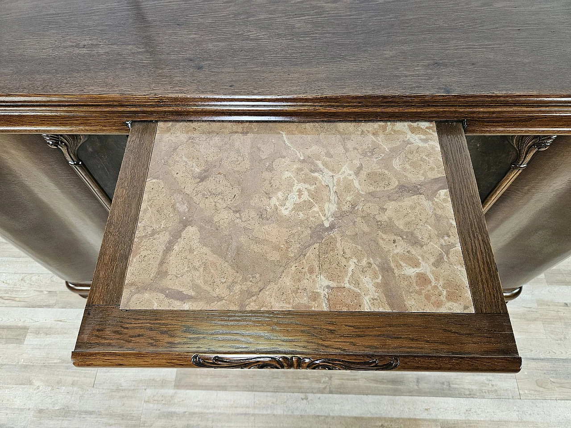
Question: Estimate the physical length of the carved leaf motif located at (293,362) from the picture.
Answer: about 0.244 m

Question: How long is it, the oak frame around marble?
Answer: about 0.495 m

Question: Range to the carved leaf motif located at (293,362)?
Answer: about 0.571 m

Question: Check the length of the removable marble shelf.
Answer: about 0.418 m

